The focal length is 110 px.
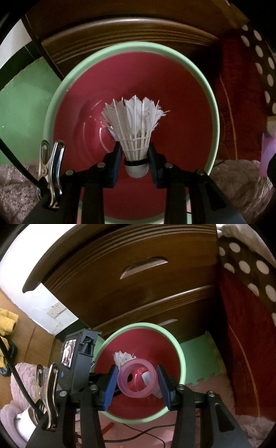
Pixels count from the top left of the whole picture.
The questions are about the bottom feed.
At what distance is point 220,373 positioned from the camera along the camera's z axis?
0.350m

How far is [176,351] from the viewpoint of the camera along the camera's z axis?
0.206 metres

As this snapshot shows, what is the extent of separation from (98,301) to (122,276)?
75mm

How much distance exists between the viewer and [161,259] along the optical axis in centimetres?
15.4

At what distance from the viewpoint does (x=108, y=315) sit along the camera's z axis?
253mm

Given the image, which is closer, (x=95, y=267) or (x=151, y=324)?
(x=95, y=267)

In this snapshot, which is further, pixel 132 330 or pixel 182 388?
pixel 132 330

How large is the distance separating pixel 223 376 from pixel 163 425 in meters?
0.333

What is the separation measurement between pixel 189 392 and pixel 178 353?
14.4cm

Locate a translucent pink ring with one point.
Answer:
(137,380)

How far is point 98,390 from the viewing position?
70 mm

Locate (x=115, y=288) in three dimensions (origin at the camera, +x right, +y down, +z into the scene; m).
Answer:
(-0.046, -0.101, 0.193)

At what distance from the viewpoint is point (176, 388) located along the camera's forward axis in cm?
7.1

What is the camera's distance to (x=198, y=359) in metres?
0.419

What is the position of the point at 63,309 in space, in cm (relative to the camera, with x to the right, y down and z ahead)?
(-49.4, -20.1, 57.0)

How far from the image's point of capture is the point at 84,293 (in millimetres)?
181

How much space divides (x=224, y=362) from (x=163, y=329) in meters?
0.365
